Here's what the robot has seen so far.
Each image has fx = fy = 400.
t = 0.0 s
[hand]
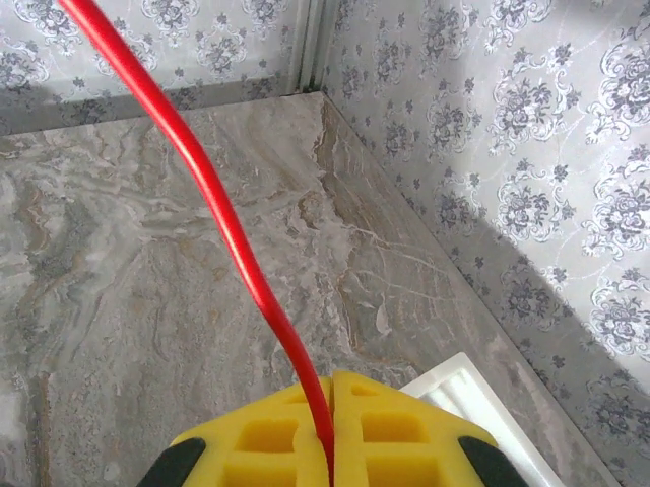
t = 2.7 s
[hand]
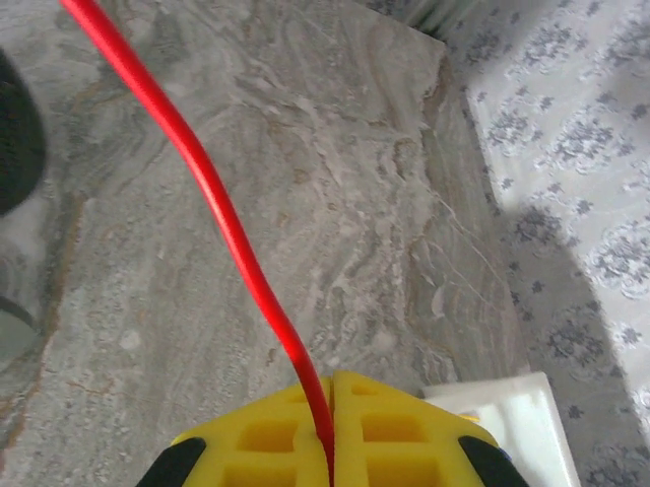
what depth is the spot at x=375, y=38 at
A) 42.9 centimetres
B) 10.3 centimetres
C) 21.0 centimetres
A
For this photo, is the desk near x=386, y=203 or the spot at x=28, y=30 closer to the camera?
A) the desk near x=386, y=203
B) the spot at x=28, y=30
B
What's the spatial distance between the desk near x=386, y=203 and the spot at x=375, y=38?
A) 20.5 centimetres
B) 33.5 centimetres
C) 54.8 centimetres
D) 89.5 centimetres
A
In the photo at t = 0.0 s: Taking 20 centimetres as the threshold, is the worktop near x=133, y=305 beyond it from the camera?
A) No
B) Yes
B
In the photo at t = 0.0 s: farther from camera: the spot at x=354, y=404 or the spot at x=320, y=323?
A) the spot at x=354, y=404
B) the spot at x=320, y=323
B
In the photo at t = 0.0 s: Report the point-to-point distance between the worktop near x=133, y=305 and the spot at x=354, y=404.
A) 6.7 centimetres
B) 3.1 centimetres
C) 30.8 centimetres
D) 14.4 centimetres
C
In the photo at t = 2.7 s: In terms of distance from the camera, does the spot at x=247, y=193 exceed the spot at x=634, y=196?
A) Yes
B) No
B
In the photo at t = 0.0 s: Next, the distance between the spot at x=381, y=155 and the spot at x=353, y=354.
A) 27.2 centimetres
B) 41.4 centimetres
A
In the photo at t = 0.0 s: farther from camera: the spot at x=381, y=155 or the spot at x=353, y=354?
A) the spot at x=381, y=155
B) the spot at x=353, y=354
A
